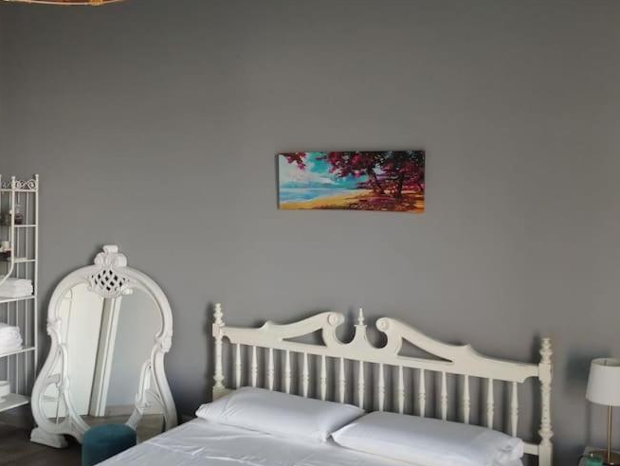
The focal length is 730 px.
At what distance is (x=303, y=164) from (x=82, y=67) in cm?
164

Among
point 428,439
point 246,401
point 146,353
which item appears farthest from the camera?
point 146,353

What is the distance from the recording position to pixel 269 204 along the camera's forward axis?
12.2ft

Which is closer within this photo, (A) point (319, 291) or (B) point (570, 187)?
(B) point (570, 187)

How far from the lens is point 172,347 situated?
404 centimetres

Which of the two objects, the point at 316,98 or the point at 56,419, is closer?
the point at 316,98

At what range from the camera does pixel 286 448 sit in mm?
3074

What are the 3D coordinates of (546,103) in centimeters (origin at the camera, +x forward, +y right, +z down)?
(308, 97, -54)

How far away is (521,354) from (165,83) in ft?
7.59

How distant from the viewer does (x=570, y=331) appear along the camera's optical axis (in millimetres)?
3070

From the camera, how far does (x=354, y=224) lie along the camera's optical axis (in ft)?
11.5

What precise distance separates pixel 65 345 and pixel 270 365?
4.70 feet

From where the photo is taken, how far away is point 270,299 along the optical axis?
3.74 m

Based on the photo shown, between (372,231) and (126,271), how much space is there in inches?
59.1

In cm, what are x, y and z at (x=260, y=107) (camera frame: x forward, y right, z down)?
(372, -25, -64)

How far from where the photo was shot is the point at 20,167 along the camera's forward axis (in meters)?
4.58

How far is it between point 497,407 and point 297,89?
1.74 meters

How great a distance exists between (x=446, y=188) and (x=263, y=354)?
1.29 metres

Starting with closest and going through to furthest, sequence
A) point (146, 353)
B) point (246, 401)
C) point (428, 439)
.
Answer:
point (428, 439) → point (246, 401) → point (146, 353)

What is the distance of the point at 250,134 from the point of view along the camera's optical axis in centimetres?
375

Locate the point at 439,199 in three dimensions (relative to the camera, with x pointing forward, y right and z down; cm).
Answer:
(330, 57, -15)

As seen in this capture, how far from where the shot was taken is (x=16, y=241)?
4593 millimetres

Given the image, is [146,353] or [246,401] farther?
[146,353]
